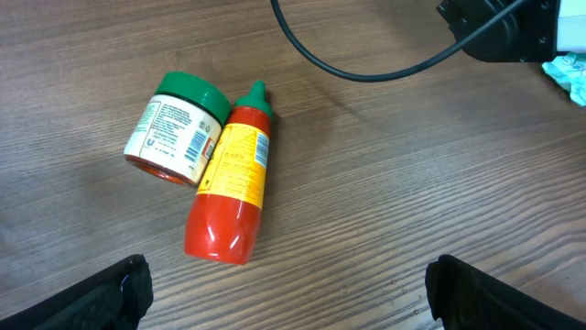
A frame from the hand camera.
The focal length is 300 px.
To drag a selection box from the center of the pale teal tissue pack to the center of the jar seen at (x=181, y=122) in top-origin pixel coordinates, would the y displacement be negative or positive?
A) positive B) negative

A

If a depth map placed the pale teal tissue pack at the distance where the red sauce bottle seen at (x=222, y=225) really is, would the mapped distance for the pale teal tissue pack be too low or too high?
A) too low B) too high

A

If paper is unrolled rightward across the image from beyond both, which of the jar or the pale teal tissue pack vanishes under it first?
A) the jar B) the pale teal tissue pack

A

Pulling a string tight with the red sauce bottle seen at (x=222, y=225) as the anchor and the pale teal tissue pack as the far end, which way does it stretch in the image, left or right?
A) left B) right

B

